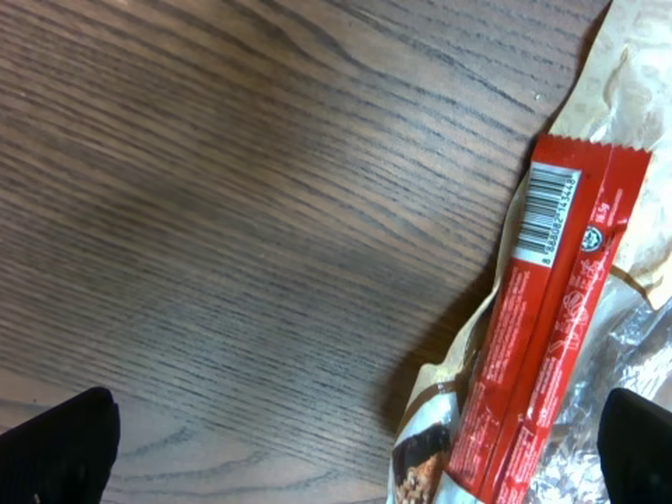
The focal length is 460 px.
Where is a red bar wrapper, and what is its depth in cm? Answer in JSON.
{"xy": [585, 175], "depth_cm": 14.4}
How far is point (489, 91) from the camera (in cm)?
15.2
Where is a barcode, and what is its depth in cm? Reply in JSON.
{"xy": [552, 179], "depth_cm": 14.9}
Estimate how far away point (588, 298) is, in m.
0.143
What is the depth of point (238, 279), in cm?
16.4
